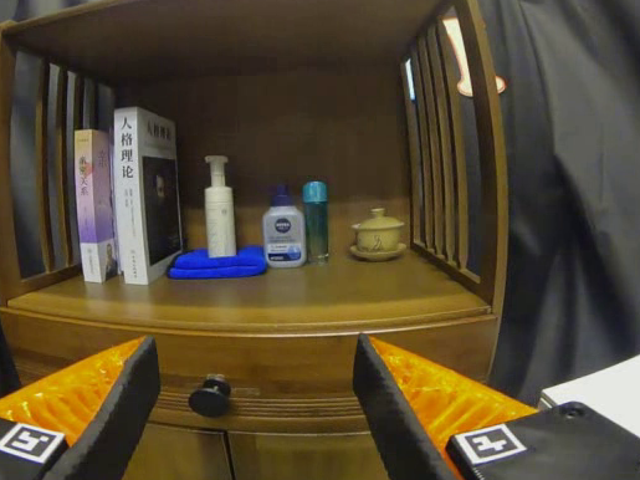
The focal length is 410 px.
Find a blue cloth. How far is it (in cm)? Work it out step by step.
Location: (193, 266)
Edges: (171, 266), (265, 260)
Apparent size = sqrt((265 - 171)^2 + (266 - 260)^2) = 94 px
Actual size ≈ 13.3 cm
Distance from the camera = focal length * actual size / apparent size = 410 * 13.3 / 94 = 58.0 cm
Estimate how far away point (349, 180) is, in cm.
69.1
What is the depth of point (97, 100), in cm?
66.0
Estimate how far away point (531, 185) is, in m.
1.004
